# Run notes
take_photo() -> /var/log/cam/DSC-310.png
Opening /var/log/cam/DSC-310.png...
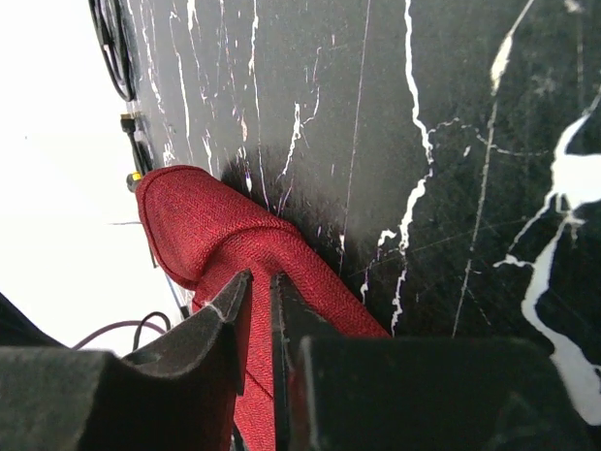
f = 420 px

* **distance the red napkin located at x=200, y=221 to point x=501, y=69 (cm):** 12.1
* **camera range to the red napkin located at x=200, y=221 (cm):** 15.9
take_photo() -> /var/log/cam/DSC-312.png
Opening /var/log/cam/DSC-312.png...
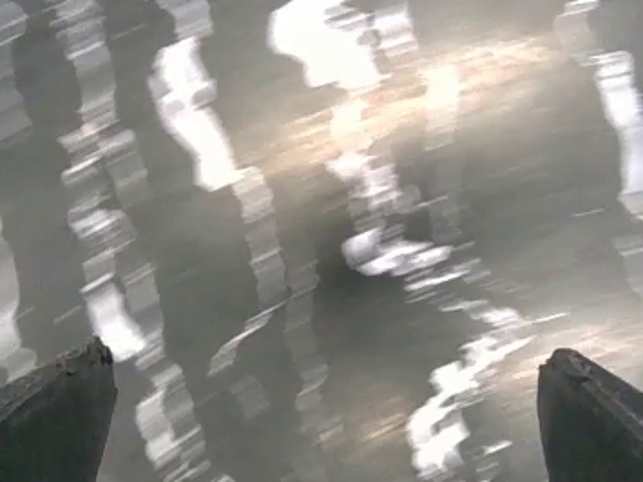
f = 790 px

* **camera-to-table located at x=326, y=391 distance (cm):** 29.0
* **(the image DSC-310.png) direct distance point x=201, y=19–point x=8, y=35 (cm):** 42.3
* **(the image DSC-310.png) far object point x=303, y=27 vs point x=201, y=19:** point x=201, y=19
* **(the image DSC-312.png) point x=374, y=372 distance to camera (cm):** 28.7
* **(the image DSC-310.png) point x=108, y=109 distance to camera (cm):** 54.4
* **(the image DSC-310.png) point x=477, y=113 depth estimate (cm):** 6.6
